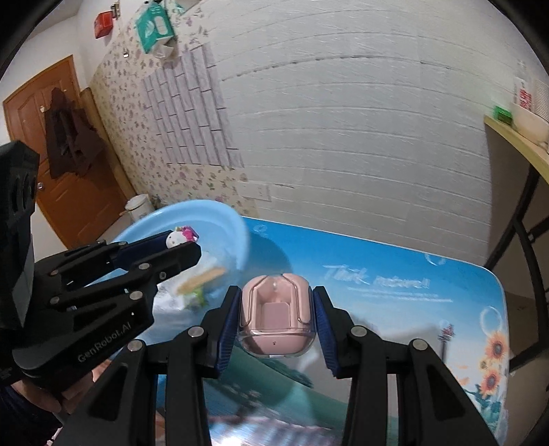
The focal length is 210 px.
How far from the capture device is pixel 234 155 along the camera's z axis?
89.9 cm

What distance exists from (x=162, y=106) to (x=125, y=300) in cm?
119.5

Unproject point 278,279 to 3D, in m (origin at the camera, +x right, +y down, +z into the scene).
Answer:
(0.002, 0.030, 0.111)

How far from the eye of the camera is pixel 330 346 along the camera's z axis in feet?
0.234

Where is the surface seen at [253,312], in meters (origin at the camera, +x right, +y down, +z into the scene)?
(-0.011, 0.045, 0.100)

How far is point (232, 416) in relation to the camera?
5.71 inches

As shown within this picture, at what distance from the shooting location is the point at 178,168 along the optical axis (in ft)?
3.927

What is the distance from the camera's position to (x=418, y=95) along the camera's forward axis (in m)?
0.393

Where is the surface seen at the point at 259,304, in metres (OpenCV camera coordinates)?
(-0.008, 0.042, 0.103)

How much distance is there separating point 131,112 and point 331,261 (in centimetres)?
156.6

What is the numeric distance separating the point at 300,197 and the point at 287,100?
0.397m

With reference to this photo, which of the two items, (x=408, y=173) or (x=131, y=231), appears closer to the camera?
(x=131, y=231)

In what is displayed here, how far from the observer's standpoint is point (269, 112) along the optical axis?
26.80 inches

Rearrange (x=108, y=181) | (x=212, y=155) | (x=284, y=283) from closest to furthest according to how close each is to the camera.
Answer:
(x=284, y=283)
(x=212, y=155)
(x=108, y=181)

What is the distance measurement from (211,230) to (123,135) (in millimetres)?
1718

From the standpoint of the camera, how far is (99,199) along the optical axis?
5.340ft

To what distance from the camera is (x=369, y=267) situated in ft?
0.891

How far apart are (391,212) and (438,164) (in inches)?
9.98

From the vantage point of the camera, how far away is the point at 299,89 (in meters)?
0.572

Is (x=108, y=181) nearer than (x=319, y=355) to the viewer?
No

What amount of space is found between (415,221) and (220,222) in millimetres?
675

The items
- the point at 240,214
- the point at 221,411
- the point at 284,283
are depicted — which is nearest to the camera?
the point at 284,283

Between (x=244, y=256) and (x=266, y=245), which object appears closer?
(x=244, y=256)
